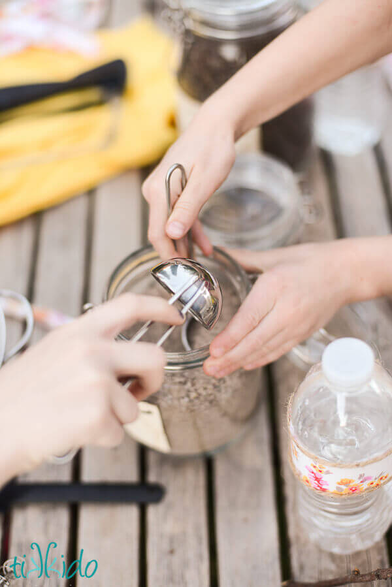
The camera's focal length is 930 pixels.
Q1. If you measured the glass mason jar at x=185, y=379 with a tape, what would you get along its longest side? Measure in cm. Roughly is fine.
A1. close to 15 cm

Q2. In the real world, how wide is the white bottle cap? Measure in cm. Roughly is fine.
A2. I'd put it at 3 cm.

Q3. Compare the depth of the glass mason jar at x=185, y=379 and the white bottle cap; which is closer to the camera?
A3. The white bottle cap is closer.

